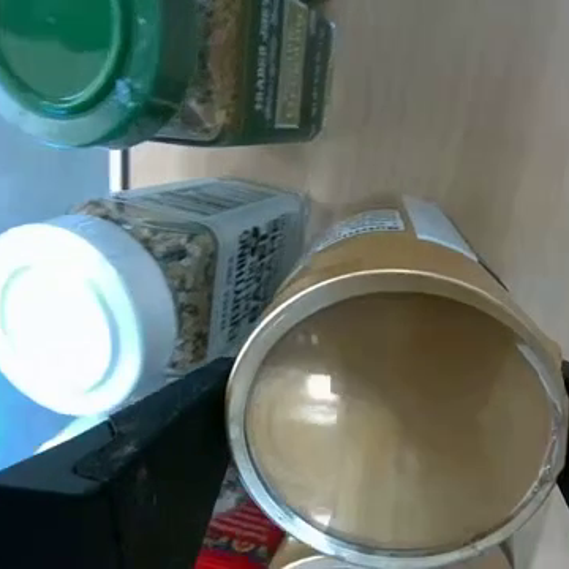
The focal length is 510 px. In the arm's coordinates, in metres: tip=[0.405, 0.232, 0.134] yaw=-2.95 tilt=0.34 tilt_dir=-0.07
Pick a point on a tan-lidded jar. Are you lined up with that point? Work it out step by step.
Tan-lidded jar: at (392, 402)
Spot straight below the gripper: (387, 378)
Offset right in the image ~ 0.006 m
Offset up in the image ~ 0.005 m, after correcting for the viewing angle (in raw pixels, the point is below the landing spot)
Image right, in the arm's axes = (cos(yaw), sin(yaw)) = (cos(-2.95), sin(-2.95)) = (-0.982, -0.190)
Image up, in the arm's axes = (-sin(yaw), cos(yaw)) = (0.190, -0.982)
Move = offset right * image right + offset up * image up = 0.006 * (-0.982, -0.190) + 0.005 * (0.190, -0.982) = (-0.005, -0.006) m
Target = tip + move = (0.405, 0.232) + (-0.005, -0.006) = (0.400, 0.226) m
Length of the move = sqrt((-0.005)**2 + (-0.006)**2) = 0.008 m
Lined up (within 0.02 m)? 0.008 < 0.02, so yes
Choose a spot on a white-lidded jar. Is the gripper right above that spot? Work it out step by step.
White-lidded jar: at (60, 323)
Spot straight below the gripper: (387, 378)
Offset right in the image ~ -0.060 m
Offset up in the image ~ 0.014 m
Image right, in the arm's axes = (cos(yaw), sin(yaw)) = (cos(-2.95), sin(-2.95)) = (-0.982, -0.190)
Image up, in the arm's axes = (-sin(yaw), cos(yaw)) = (0.190, -0.982)
Move = offset right * image right + offset up * image up = -0.060 * (-0.982, -0.190) + 0.014 * (0.190, -0.982) = (0.062, -0.002) m
Target = tip + move = (0.405, 0.232) + (0.062, -0.002) = (0.467, 0.230) m
Length of the move = sqrt(0.062**2 + (-0.002)**2) = 0.062 m
Lined up (within 0.02 m)? 0.062 >= 0.02, so no
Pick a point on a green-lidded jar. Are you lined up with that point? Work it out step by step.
Green-lidded jar: at (54, 65)
Spot straight below the gripper: (387, 378)
Offset right in the image ~ -0.056 m
Offset up in the image ~ 0.062 m
Image right, in the arm's axes = (cos(yaw), sin(yaw)) = (cos(-2.95), sin(-2.95)) = (-0.982, -0.190)
Image up, in the arm's axes = (-sin(yaw), cos(yaw)) = (0.190, -0.982)
Move = offset right * image right + offset up * image up = -0.056 * (-0.982, -0.190) + 0.062 * (0.190, -0.982) = (0.067, -0.050) m
Target = tip + move = (0.405, 0.232) + (0.067, -0.050) = (0.472, 0.182) m
Length of the move = sqrt(0.067**2 + (-0.050)**2) = 0.084 m
Lined up (within 0.02 m)? 0.084 >= 0.02, so no
